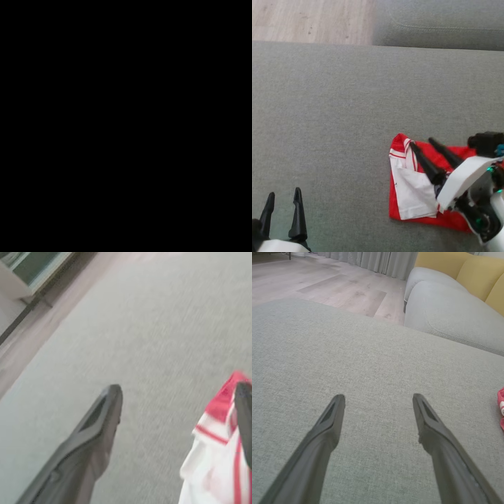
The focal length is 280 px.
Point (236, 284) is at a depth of two hundred eighty-four millimetres.
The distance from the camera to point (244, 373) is two hundred nine millimetres.
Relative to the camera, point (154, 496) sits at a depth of two hundred ten millimetres.
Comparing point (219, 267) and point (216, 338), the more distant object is point (219, 267).
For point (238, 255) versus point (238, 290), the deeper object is point (238, 255).
